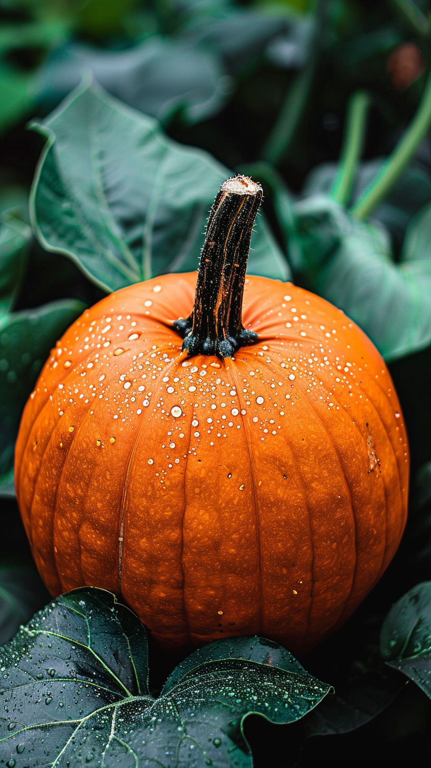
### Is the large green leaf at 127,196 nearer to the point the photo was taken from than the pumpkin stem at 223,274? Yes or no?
No.

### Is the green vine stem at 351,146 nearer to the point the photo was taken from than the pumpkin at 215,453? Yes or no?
No.

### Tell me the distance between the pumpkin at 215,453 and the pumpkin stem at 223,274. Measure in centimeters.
Estimated: 8.7 centimeters.

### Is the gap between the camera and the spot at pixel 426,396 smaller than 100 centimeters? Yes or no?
Yes.

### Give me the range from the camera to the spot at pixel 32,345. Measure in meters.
The camera is 0.533 meters from the spot at pixel 32,345.

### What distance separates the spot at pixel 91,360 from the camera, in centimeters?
42.9 centimeters or so.

